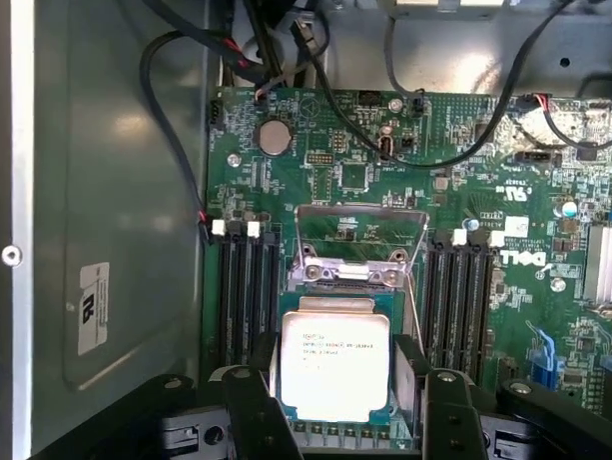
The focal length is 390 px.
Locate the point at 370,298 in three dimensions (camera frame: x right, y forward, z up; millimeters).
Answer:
(24, 147, -26)

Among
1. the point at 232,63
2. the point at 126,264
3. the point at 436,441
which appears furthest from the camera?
the point at 232,63

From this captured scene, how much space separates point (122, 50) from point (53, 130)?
1.97 inches

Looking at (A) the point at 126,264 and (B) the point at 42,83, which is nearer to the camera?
(B) the point at 42,83

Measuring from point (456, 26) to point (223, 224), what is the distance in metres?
0.185

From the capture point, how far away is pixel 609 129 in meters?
0.222

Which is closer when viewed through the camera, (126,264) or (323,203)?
(126,264)

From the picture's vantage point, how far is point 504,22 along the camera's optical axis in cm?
23.7

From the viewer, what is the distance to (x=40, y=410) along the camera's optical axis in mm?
113

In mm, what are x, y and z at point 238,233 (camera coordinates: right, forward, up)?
(-39, 224, -2)

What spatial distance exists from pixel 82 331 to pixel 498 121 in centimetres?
22.0

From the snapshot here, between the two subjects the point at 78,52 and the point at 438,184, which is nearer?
the point at 78,52

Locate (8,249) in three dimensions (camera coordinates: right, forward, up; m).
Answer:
(-0.071, 0.092, -0.005)

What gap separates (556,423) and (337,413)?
70mm

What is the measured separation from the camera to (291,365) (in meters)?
0.137

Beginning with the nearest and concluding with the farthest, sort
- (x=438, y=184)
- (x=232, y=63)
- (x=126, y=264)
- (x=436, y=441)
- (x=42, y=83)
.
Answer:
(x=436, y=441)
(x=42, y=83)
(x=126, y=264)
(x=232, y=63)
(x=438, y=184)

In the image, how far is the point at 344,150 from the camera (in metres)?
0.234

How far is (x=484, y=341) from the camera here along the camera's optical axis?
22.9 centimetres

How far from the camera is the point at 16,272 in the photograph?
92mm

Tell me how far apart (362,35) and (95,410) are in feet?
0.791

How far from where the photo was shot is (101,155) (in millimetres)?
137

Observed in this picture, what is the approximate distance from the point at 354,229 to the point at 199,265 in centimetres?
9.7

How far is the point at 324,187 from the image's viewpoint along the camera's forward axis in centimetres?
23.6
